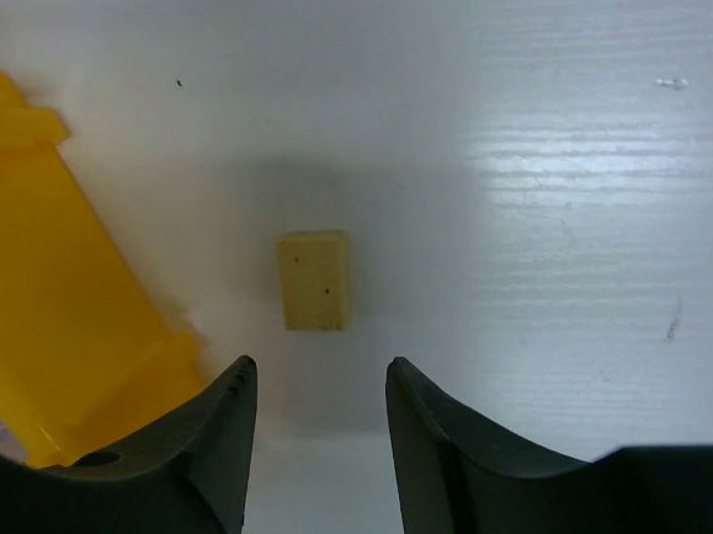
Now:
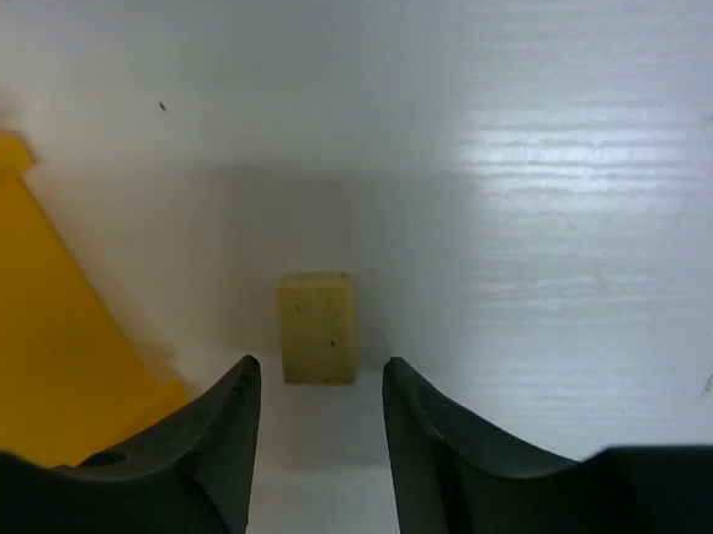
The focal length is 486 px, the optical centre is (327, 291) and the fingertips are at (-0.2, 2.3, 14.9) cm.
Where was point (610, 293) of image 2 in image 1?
[596, 268]
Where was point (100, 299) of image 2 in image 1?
[122, 256]
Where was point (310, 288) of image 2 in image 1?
[307, 242]
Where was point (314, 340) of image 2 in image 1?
[311, 288]
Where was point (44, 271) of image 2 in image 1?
[75, 228]
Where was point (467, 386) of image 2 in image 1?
[456, 343]
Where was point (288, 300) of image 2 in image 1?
[287, 253]
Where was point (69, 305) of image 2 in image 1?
[96, 259]
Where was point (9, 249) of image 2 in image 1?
[46, 207]
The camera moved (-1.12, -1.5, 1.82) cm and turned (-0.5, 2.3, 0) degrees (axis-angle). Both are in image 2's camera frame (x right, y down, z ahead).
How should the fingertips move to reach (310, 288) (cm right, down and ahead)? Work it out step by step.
Same point in image 1: (307, 242)
Lens distortion: small
Corrected for the turn = (307, 242) rotated by (0.5, -2.3, 0) degrees = (287, 238)
Shift in y = 238 - 288 = -50 px
Pixels from centre = 238 - 291 = -53 px
Depth = (focal length * move down - pixels from centre * move ahead) / shift = (486 * (-1.5) - (-53) * 1.82) / (-50) = (-729 - (-96.46)) / (-50) = -632.54 / (-50) = 12.7 cm
Right of the camera = (x - centre x) * depth / focal length = (310 - 327) * 12.7 / 486 = -0.4 cm
Down from the camera = (y - centre y) * depth / focal length = (288 - 291) * 12.7 / 486 = -0.1 cm
From the fingertips = (right, down, depth) - fingertips = (-0.4, -0.1, 12.7) - (-0.2, 2.3, 14.9) = (-0.2, -2.4, -2.2) cm
Between the fingers? no
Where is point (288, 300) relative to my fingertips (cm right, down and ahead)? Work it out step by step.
Same point in image 1: (287, 253)
Lens distortion: small
Corrected for the turn = (287, 253) rotated by (0.5, -2.3, 0) degrees = (267, 249)
Shift in y = 249 - 300 = -51 px
Pixels from centre = 249 - 291 = -42 px
Depth = (focal length * move down - pixels from centre * move ahead) / shift = (486 * (-1.5) - (-42) * 1.82) / (-51) = (-729 - (-76.44)) / (-51) = -652.56 / (-51) = 12.8 cm
Right of the camera = (x - centre x) * depth / focal length = (288 - 327) * 12.8 / 486 = -1.0 cm
Down from the camera = (y - centre y) * depth / focal length = (300 - 291) * 12.8 / 486 = 0.2 cm
From the fingertips = (right, down, depth) - fingertips = (-1.0, 0.2, 12.8) - (-0.2, 2.3, 14.9) = (-0.8, -2.1, -2.1) cm
Between the fingers? no
